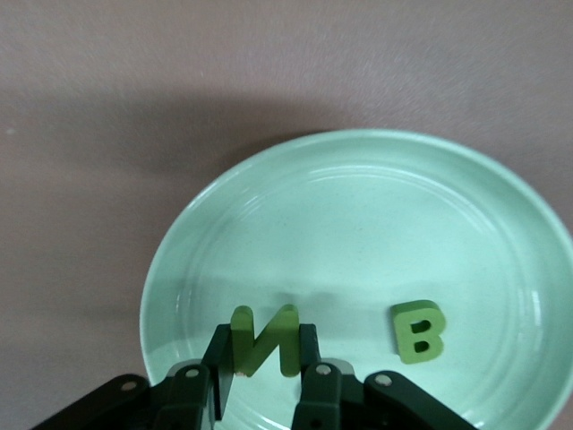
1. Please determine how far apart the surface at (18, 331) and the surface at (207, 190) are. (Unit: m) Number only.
0.151
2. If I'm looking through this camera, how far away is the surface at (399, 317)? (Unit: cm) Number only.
16.8
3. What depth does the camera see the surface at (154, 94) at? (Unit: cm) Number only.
15.2
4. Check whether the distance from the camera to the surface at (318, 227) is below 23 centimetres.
yes
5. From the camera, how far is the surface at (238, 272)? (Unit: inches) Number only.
6.7
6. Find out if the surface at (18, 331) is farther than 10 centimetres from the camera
yes
